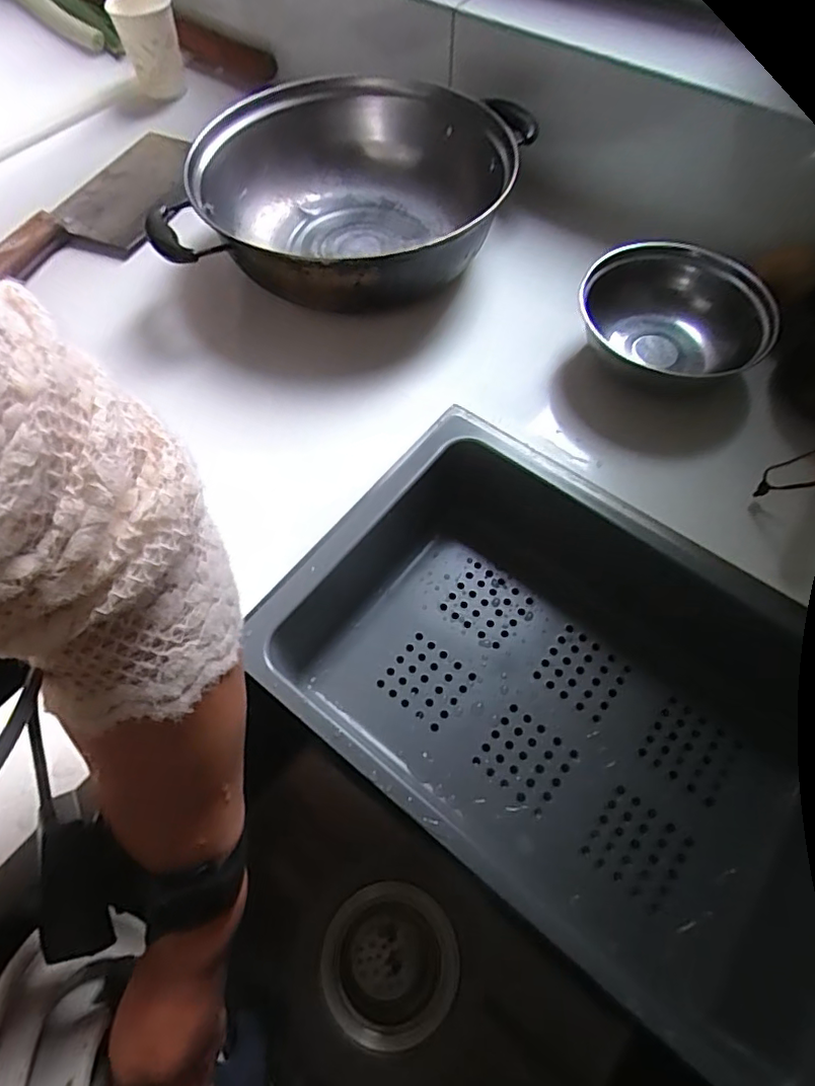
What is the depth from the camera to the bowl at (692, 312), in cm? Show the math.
Edge pixels: (579, 310), (779, 311)
True size across the view ≈ 16.0 cm
Apparent size = √((779 − 579)² + (311 − 310)²) = 200 px
Focal length ≈ 570 px
Distance from the camera = focal length × true size / apparent size = 570 × 16.0 / 200 = 45.6 cm
